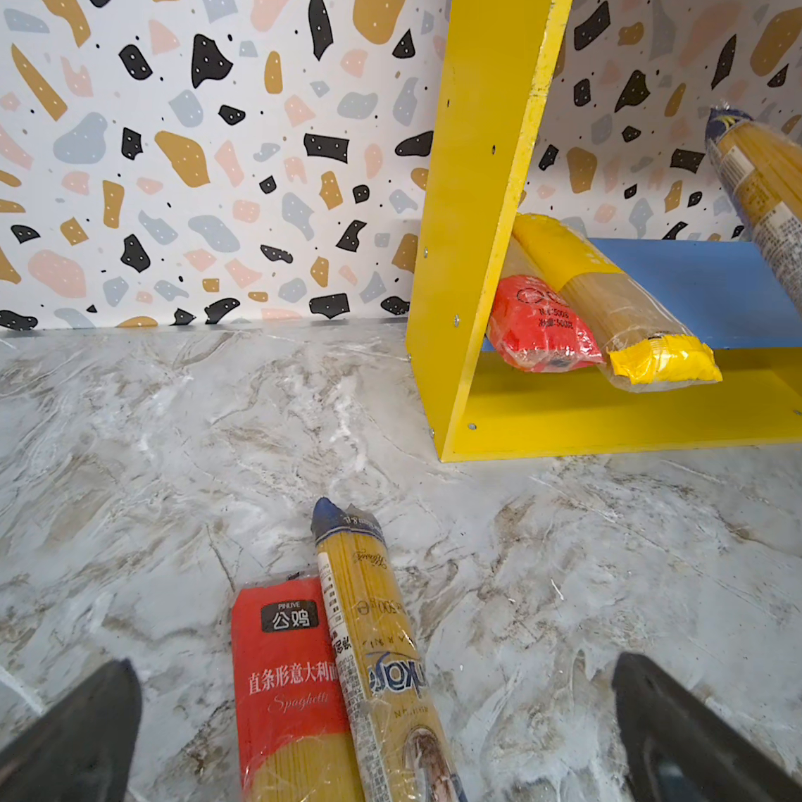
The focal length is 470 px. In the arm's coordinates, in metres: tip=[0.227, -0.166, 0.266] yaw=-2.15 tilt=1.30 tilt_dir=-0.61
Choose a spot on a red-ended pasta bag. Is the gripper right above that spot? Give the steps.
Red-ended pasta bag: pixel (541, 337)
Going straight down, the gripper lands: below the picture
Offset right in the picture ~ 0.133 m
Offset up in the picture ~ 0.260 m
Picture right, in the arm's axes = (cos(yaw), sin(yaw)) = (cos(-2.15), sin(-2.15)) = (-0.547, -0.837)
Picture up, in the arm's axes = (-sin(yaw), cos(yaw)) = (0.837, -0.547)
Move = offset right * picture right + offset up * picture up = 0.133 * (-0.547, -0.837) + 0.260 * (0.837, -0.547) = (0.145, -0.254) m
Goal = tip + move = (0.227, -0.166) + (0.145, -0.254) = (0.372, -0.420) m
Distance to move = sqrt(0.145**2 + (-0.254)**2) = 0.292 m
Lined up (within 0.02 m)? 0.292 >= 0.02, so no
